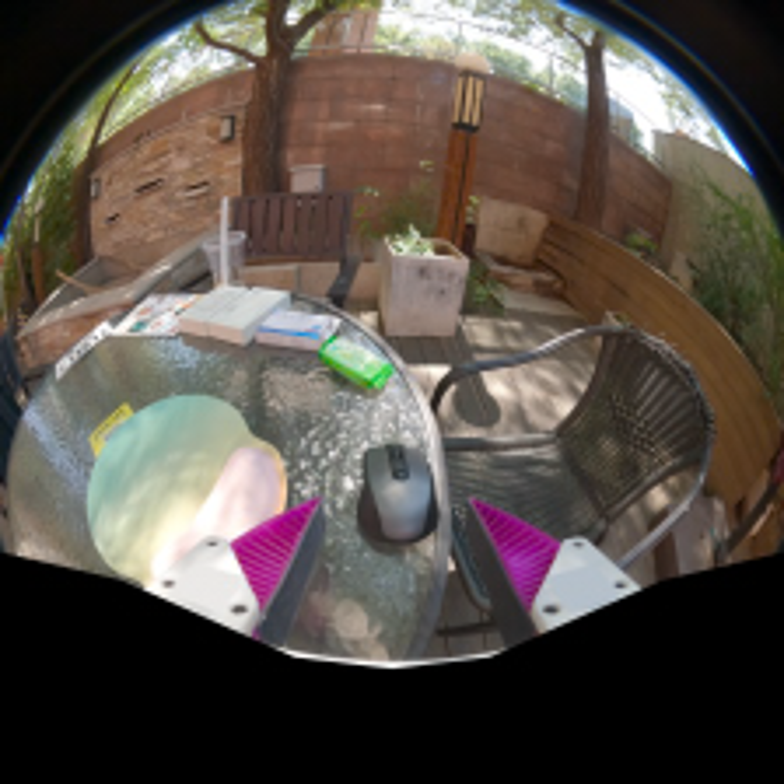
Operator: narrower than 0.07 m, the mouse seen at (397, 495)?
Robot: Yes
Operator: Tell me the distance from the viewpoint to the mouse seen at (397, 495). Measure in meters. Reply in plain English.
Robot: Looking through the camera, the mouse seen at (397, 495) is about 0.218 m away.
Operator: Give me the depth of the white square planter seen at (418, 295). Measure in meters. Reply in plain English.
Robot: In this image, the depth of the white square planter seen at (418, 295) is roughly 1.616 m.
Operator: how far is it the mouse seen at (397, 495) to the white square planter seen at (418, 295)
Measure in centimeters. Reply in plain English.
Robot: From the mouse seen at (397, 495) to the white square planter seen at (418, 295) it is 152.6 cm.
